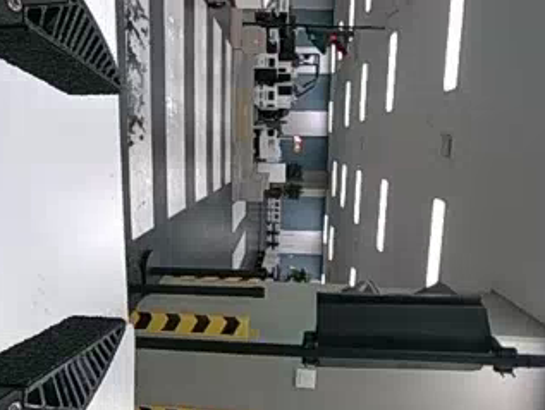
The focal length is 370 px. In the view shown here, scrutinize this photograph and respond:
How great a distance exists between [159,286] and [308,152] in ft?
31.083

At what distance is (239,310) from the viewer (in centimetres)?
253.9

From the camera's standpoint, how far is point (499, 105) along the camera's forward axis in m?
3.028

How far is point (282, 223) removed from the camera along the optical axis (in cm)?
1166.9

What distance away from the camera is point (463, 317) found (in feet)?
5.189

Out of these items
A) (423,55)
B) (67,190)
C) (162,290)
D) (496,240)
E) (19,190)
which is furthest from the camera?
(423,55)

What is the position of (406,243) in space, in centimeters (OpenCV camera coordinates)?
(185.7, 53.8, 522.7)

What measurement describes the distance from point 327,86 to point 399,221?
6.813 meters

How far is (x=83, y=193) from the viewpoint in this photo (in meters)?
0.506

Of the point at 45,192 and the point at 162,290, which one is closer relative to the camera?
the point at 45,192

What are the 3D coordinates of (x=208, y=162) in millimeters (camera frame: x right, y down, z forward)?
(-802, -528, 4670)

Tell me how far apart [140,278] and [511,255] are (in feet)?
8.775

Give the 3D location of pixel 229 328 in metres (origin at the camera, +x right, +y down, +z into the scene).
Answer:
(-0.272, 0.772, 2.338)

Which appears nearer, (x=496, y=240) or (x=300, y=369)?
(x=300, y=369)

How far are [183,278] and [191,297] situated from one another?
42.2 centimetres

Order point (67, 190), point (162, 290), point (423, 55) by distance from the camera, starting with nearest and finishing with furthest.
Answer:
point (67, 190), point (162, 290), point (423, 55)

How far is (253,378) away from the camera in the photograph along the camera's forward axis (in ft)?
7.782

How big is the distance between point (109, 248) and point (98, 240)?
3.8cm

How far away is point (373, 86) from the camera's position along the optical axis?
7.507m

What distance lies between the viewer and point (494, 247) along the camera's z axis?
9.930 ft

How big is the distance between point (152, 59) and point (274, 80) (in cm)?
670.4

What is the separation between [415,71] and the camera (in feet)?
16.771

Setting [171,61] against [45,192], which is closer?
[45,192]
